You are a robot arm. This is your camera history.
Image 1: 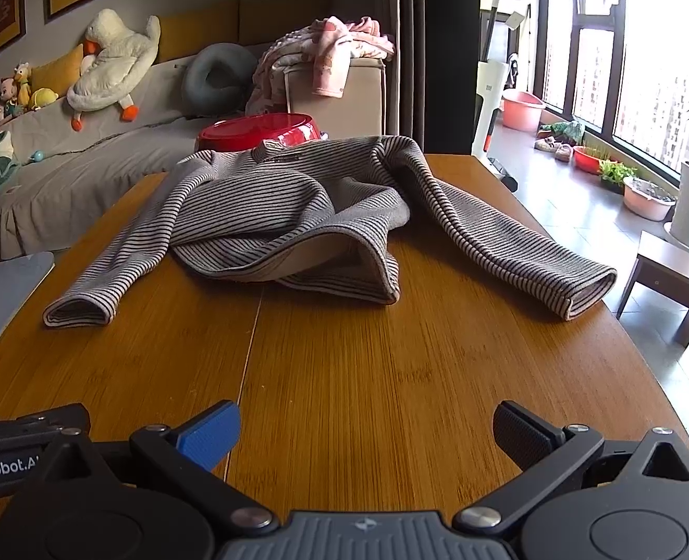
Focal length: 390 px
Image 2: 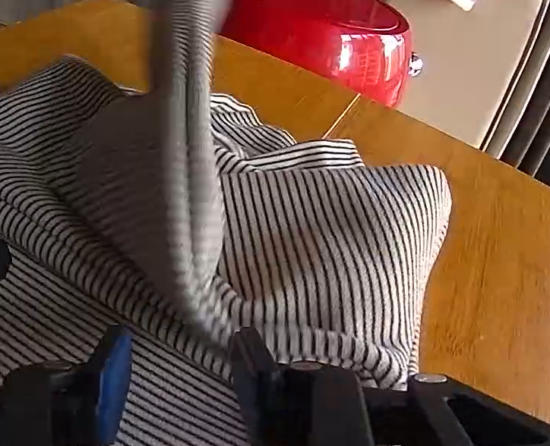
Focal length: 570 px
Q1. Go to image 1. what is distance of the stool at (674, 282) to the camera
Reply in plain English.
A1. The stool at (674, 282) sits about 34.8 inches away.

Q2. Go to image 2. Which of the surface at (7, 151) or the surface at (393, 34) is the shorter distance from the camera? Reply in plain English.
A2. The surface at (7, 151), by the look of it.

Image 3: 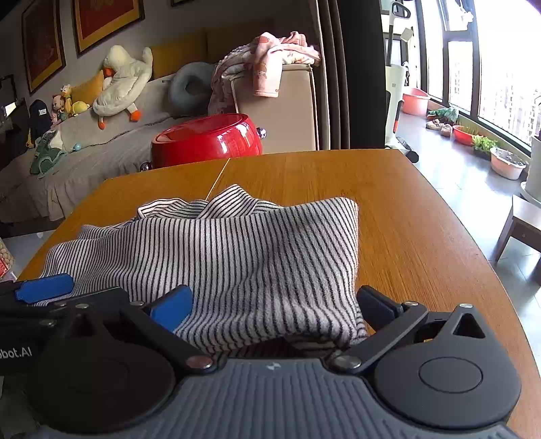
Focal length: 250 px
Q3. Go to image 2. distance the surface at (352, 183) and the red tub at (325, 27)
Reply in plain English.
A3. The distance is about 13.1 inches.

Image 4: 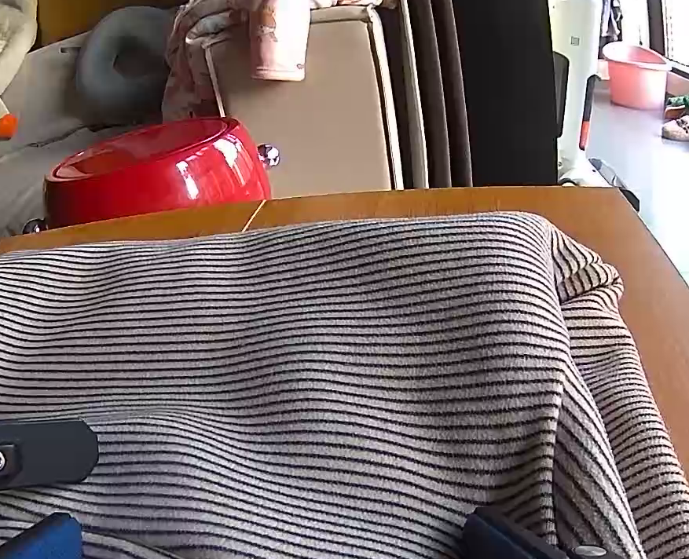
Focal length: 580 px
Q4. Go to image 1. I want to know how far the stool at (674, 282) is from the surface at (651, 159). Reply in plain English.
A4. Best guess: 63.6 inches.

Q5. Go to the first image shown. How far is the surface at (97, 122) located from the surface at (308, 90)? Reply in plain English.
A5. It comes to 47.7 inches.

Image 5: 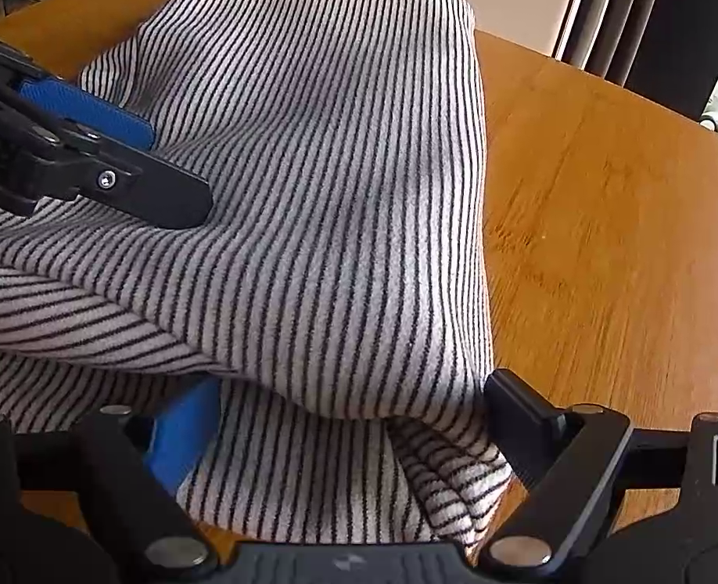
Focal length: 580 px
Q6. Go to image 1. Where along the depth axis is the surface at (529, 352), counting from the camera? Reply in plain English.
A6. 9.0 inches, roughly.

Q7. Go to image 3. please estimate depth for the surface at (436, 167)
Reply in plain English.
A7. It's about 57.5 inches away.

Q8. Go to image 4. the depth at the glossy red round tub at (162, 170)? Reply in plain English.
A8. It's about 21.2 inches away.

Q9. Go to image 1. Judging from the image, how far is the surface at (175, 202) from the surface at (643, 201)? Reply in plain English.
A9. Best guess: 86.2 inches.

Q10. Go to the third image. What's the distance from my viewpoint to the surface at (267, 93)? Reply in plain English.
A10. 24.0 inches, roughly.

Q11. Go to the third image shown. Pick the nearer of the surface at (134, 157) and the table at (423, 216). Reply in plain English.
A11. The table at (423, 216) is the nearer one.

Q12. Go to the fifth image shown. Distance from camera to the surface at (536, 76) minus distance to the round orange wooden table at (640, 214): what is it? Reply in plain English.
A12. The gap is 3.6 inches.

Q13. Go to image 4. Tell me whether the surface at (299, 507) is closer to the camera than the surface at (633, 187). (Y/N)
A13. Y.

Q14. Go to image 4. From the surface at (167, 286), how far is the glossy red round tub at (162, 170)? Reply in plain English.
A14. About 13.4 inches, straight-line.

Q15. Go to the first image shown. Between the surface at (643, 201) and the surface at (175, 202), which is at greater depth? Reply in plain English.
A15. The surface at (643, 201) sits farther back.

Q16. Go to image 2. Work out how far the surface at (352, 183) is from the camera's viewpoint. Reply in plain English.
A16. Its depth is about 9.4 inches.

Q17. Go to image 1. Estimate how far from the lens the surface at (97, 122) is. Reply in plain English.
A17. Somewhere near 55.6 inches.

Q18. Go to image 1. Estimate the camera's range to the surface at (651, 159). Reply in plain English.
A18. About 73.8 inches from the camera.

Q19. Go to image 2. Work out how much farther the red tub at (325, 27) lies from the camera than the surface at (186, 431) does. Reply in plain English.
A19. My estimate is 13.6 inches.

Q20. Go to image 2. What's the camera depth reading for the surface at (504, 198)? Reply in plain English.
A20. About 15.7 inches.

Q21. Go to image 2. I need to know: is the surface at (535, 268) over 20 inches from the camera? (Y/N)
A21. N.

